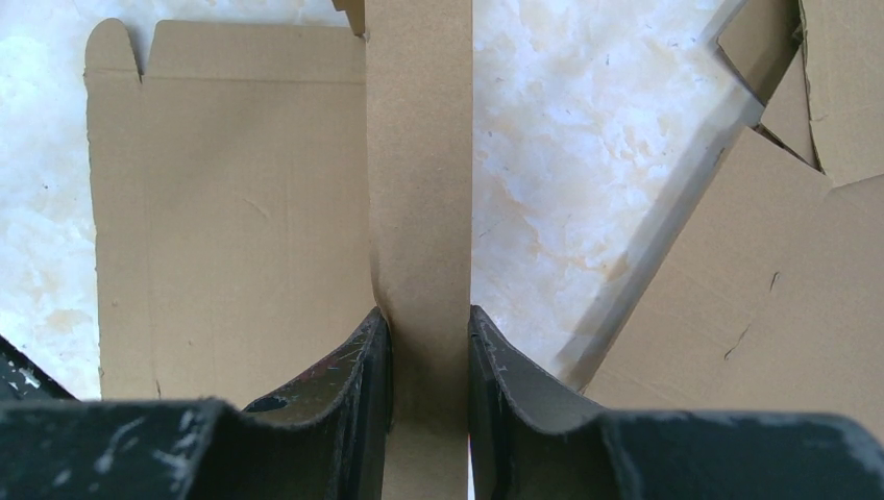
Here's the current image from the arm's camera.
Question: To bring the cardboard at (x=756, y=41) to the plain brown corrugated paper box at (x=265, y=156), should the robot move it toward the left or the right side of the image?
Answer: left

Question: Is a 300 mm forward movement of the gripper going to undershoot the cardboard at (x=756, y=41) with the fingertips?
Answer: No.

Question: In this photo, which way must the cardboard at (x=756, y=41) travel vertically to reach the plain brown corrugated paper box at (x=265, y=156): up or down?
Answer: down

